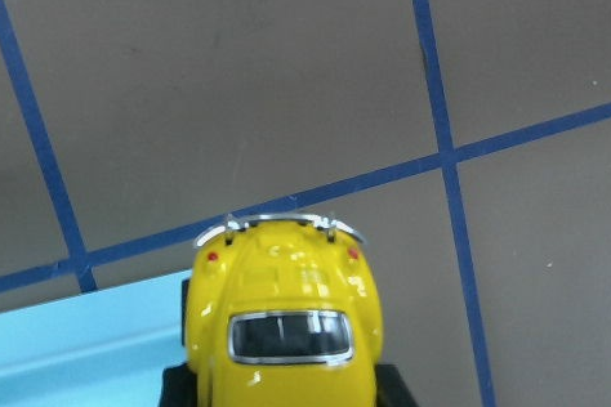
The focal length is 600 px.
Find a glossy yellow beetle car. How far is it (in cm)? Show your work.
Pixel: (282, 318)
Endpoints: (187, 352), (379, 352)
Size in the image = 379 - 187 = 192 px
Actual size ~ 4.3 cm
Depth = focal length * actual size / size in the image = 600 * 4.3 / 192 = 13.4 cm
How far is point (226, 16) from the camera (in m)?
0.346
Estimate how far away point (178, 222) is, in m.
0.367
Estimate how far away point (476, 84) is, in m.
0.373
